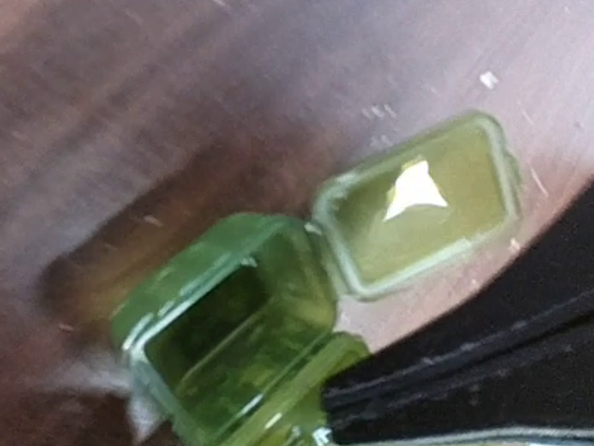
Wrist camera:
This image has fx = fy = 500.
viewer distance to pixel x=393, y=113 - 0.136 m.
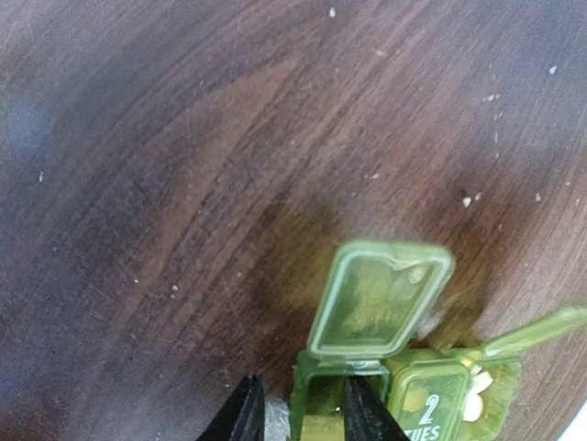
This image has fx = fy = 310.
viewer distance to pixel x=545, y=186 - 0.113 m.
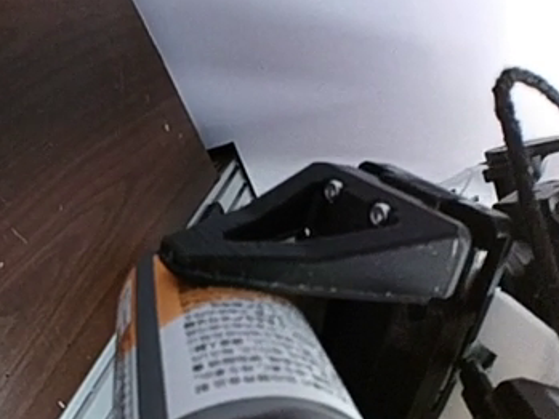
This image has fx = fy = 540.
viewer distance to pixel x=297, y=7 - 0.664 m.
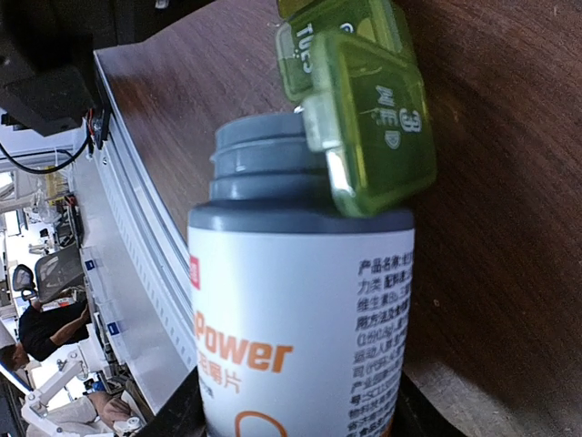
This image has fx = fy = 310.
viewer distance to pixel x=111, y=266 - 0.428 m.
